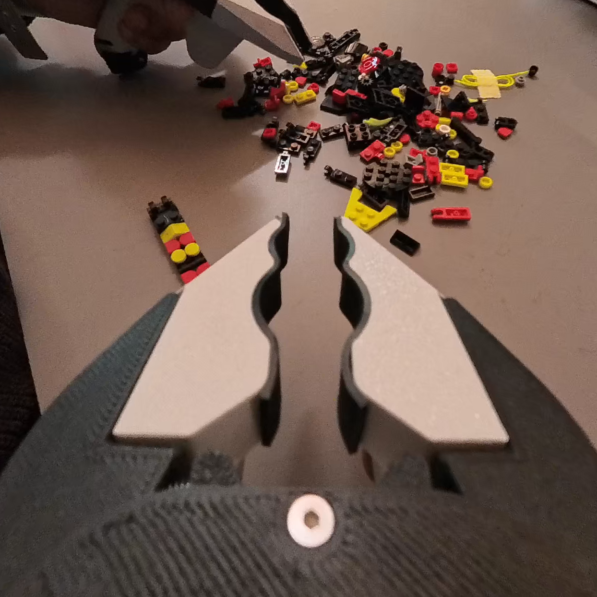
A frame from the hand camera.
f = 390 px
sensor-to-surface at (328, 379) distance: 194 mm
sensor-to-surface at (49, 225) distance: 239 mm
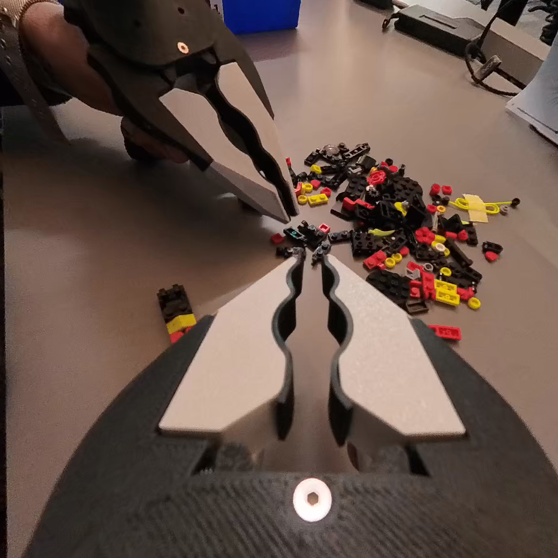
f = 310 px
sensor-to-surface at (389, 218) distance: 235 mm
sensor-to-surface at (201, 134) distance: 189 mm
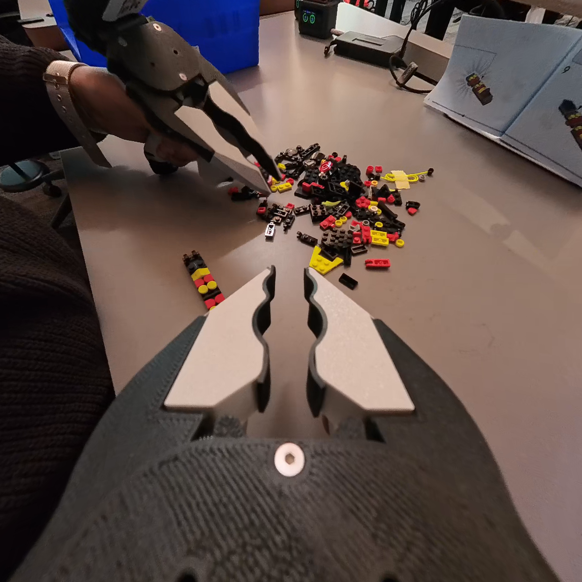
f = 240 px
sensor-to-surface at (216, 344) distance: 82 mm
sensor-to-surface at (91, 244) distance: 246 mm
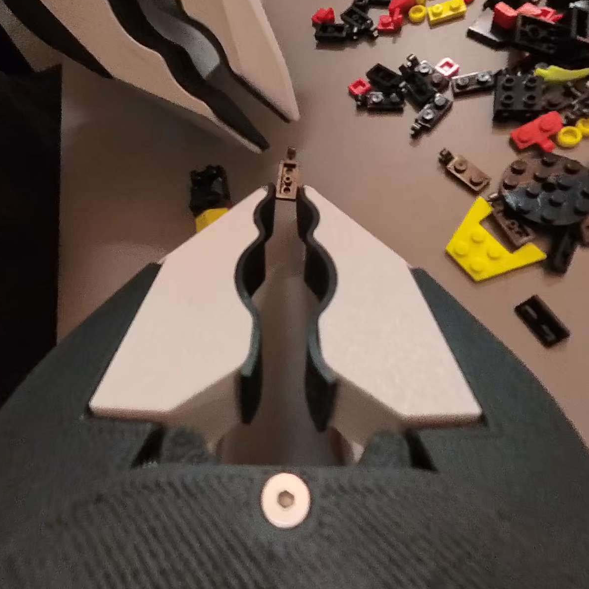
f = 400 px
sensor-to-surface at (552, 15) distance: 154 mm
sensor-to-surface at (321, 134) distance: 178 mm
